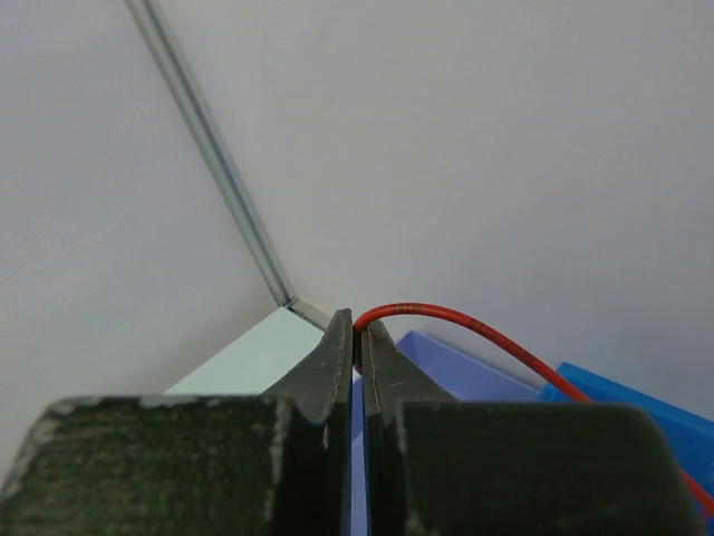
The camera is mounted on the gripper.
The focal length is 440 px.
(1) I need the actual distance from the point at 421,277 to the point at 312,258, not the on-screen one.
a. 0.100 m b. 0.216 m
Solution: b
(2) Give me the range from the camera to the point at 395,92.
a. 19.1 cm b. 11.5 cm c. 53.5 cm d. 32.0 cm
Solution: d
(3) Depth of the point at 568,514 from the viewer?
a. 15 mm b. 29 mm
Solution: b
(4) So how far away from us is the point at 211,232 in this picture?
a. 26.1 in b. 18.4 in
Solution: a
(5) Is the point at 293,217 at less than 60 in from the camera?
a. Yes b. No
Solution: a
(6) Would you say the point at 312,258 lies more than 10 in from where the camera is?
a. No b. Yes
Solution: b
